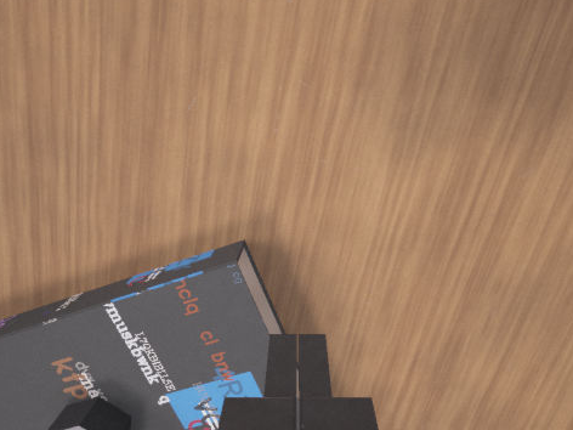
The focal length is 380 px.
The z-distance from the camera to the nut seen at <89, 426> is 20.5 centimetres.
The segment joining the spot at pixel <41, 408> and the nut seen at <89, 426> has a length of 4.5 centimetres.
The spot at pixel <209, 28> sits 18.0 centimetres from the camera.
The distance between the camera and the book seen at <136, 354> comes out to 21.0 centimetres.
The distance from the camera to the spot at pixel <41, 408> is 22.7 centimetres.
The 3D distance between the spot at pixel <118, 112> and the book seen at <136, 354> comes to 13.0 centimetres.
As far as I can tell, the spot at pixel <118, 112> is 19.5 centimetres from the camera.
